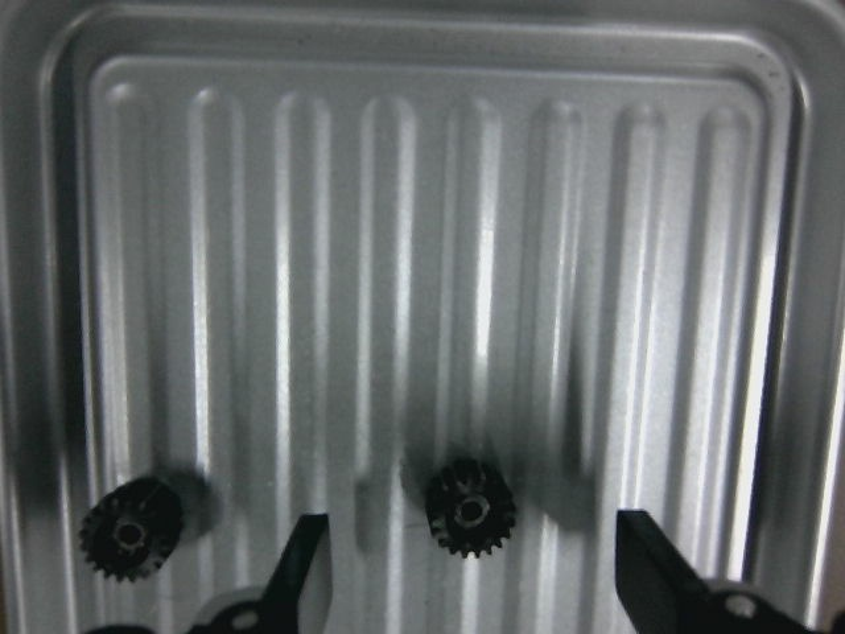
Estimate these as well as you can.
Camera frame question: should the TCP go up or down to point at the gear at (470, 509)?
up
